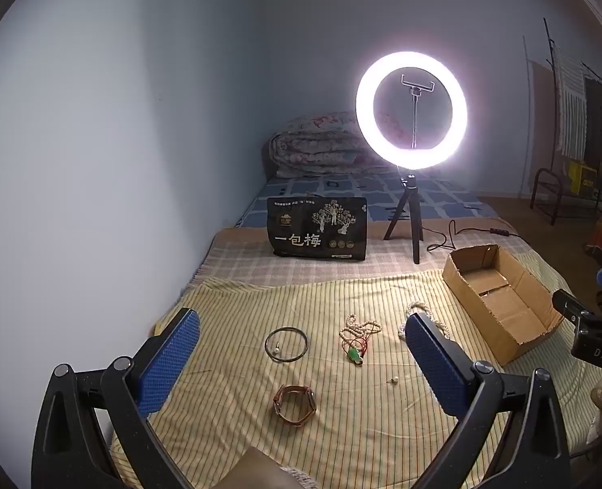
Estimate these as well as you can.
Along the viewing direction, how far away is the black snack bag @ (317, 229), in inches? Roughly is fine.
23 inches
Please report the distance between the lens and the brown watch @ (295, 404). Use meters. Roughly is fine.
0.30 meters
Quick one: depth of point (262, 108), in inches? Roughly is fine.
48 inches
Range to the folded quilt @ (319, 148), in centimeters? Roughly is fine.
122 centimeters
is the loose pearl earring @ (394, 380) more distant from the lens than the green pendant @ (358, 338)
no
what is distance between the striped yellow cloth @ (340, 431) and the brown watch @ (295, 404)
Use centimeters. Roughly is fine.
7 centimeters
